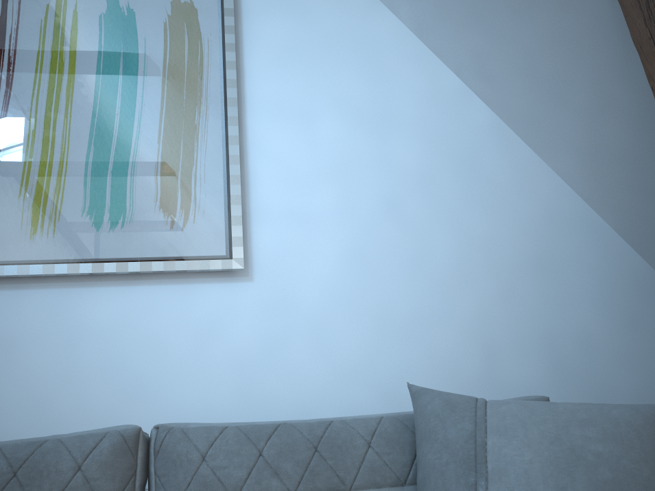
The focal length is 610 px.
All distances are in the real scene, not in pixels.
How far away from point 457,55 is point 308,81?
0.57 metres

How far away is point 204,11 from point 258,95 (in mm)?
366

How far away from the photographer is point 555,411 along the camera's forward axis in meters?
1.17

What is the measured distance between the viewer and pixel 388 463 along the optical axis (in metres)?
1.29

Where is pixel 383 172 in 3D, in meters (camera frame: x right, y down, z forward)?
(0.20, -0.26, 2.20)

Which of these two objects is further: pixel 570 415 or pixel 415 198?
pixel 415 198

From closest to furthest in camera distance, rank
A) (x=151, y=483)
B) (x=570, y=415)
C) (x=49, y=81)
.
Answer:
(x=570, y=415)
(x=151, y=483)
(x=49, y=81)

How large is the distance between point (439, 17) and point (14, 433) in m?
1.96

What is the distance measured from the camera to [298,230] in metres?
2.08

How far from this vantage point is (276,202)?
209 cm

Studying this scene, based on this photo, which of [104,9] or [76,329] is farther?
[104,9]

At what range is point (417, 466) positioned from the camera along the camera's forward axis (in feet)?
4.06

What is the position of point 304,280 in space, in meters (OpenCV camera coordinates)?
(-0.08, 0.12, 2.03)

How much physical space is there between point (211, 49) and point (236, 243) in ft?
2.38

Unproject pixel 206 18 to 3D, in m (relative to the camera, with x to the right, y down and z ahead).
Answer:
(-0.44, -0.82, 2.19)

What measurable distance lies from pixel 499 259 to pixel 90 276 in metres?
1.39

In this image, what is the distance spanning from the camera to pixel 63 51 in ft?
6.76

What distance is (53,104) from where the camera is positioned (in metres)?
2.01

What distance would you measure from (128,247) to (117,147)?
344 mm

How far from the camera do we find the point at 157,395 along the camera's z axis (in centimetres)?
185

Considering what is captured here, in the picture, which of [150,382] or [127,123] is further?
[127,123]

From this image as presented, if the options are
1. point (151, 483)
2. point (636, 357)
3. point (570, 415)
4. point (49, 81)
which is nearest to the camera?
point (570, 415)

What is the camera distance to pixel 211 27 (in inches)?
86.1
